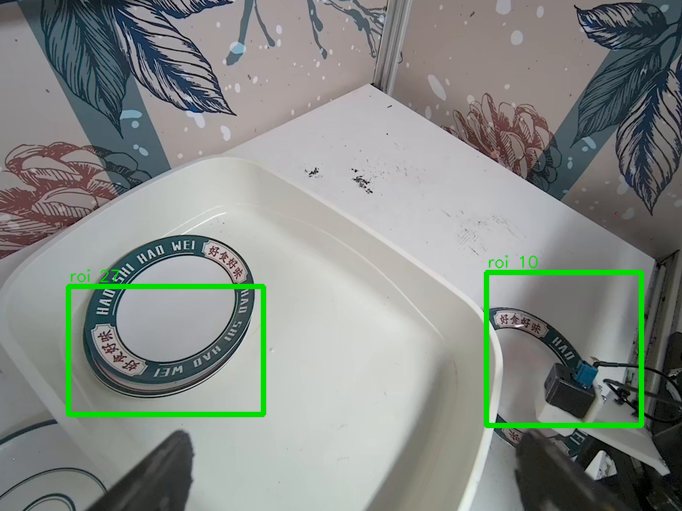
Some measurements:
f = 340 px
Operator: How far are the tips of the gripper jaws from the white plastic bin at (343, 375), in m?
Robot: roughly 0.325 metres
